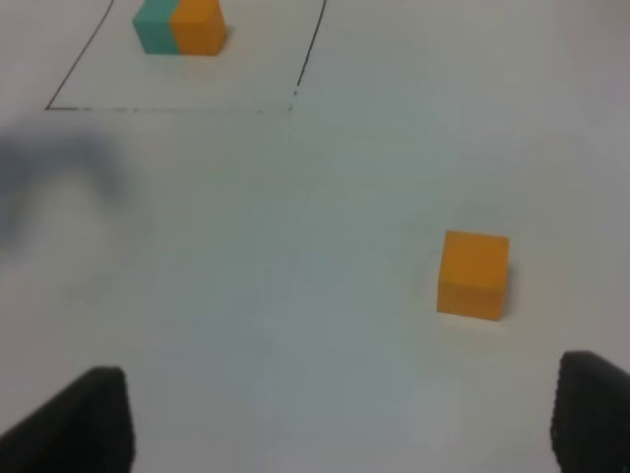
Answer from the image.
Query: Compute the depth of point (33, 29) in camera coordinates.
Result: 67.1 centimeters.
Query: Compute the depth of point (157, 320) in camera coordinates.
Result: 41.0 centimeters.
Query: Compute the depth of point (262, 118) in camera coordinates.
Result: 53.1 centimeters.
Query: Compute the depth of point (228, 25) in camera coordinates.
Result: 63.2 centimeters.
Query: Compute the depth of point (256, 110) in camera coordinates.
Result: 53.9 centimeters.
Query: Compute the depth of point (352, 176) in camera coordinates.
Result: 47.5 centimeters.
Query: what depth is point (383, 314) at
Result: 39.3 centimeters.
Query: How far would I have to move to get from point (262, 118) to point (33, 29) in a straight line?
Result: 32.5 centimeters.
